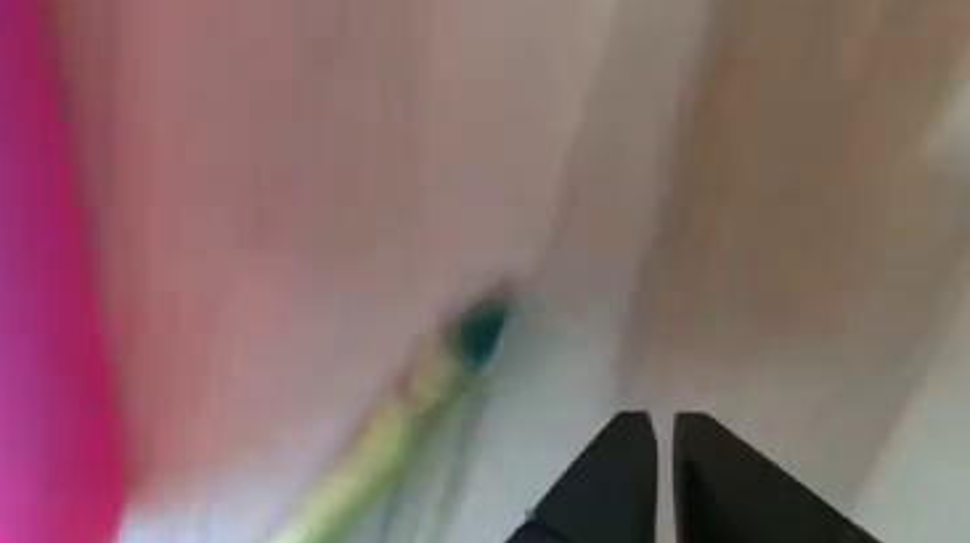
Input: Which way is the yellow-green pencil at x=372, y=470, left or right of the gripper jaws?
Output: left
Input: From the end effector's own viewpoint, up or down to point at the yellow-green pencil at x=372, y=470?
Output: down
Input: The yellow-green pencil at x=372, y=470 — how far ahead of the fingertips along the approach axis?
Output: 1.7 cm
